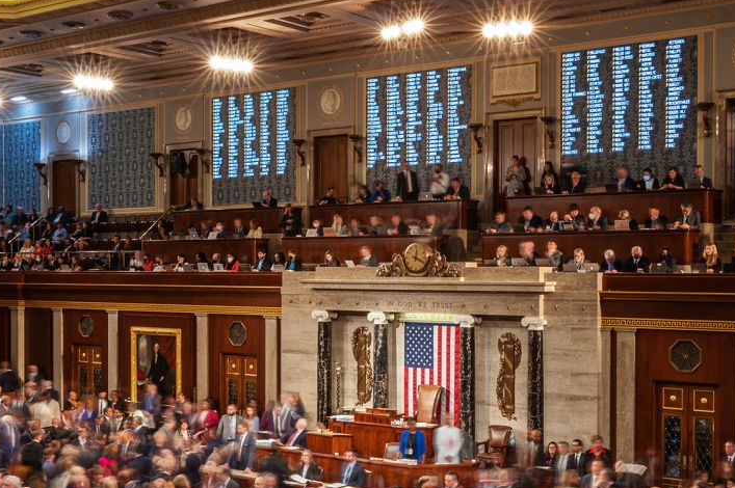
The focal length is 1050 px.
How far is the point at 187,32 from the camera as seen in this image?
2092cm

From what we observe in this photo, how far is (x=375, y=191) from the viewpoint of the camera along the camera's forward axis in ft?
68.7

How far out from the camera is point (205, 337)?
2005cm

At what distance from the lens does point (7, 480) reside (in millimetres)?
9718

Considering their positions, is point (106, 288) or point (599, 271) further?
point (106, 288)

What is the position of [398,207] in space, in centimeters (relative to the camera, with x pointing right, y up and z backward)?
(60, 70, -2018)

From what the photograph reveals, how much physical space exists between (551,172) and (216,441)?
25.6 ft

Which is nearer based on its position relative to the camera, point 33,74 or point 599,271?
point 599,271

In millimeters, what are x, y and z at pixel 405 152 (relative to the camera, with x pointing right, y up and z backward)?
(799, 1902, -21841)

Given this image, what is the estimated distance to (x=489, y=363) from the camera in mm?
16327

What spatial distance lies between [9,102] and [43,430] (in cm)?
1626

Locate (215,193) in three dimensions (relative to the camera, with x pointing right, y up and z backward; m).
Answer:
(-3.61, 1.19, -24.90)

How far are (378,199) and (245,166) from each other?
4.86 m

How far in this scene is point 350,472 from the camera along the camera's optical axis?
13.4m

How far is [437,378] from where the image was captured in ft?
54.9

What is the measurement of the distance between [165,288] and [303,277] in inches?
143

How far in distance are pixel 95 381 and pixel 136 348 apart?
1.54 m

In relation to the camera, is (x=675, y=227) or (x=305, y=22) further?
(x=305, y=22)

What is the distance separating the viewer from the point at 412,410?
55.9 ft

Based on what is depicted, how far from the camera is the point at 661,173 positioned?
18697mm

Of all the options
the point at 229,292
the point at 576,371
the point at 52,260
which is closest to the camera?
the point at 576,371

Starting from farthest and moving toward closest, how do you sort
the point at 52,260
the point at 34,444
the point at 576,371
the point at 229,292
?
the point at 52,260, the point at 229,292, the point at 576,371, the point at 34,444

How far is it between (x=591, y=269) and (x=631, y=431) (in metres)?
2.45
